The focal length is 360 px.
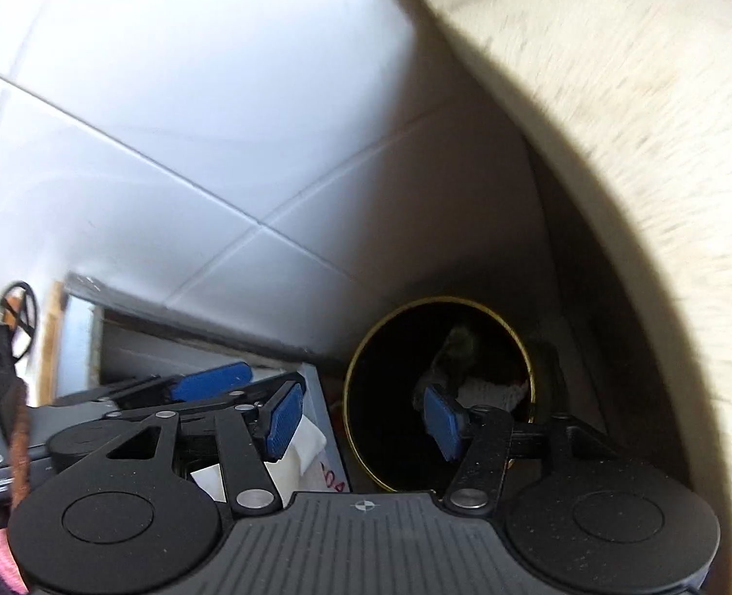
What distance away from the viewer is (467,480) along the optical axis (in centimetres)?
6.2

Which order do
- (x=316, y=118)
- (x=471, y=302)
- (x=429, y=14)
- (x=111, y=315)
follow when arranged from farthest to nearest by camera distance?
(x=471, y=302) → (x=111, y=315) → (x=316, y=118) → (x=429, y=14)

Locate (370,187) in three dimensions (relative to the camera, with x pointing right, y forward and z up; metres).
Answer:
(0.004, 0.309, 0.096)

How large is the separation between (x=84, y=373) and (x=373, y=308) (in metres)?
0.369

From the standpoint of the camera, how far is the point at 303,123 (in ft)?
0.780

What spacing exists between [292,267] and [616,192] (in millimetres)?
337

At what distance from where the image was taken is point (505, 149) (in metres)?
0.291

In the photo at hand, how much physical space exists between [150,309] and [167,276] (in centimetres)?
4.4

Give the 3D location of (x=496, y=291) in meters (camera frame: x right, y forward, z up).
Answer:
(0.201, 0.536, 0.010)

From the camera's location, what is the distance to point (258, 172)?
26.7 cm

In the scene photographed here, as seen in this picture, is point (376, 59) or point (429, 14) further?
point (376, 59)

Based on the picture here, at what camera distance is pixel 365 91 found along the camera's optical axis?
22.4 centimetres

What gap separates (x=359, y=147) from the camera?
0.268 metres

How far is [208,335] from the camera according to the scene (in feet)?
1.367

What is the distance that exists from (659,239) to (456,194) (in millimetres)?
274

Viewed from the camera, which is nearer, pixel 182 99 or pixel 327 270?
pixel 182 99

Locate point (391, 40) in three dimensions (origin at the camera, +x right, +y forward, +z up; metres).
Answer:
(0.016, 0.191, 0.165)

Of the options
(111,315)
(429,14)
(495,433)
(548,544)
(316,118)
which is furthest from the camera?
(111,315)

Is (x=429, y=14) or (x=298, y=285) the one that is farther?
(x=298, y=285)

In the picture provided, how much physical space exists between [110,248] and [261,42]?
0.788 ft

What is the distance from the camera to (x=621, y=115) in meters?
0.088

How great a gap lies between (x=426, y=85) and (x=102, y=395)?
0.295m

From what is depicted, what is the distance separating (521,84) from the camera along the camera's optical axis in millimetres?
113
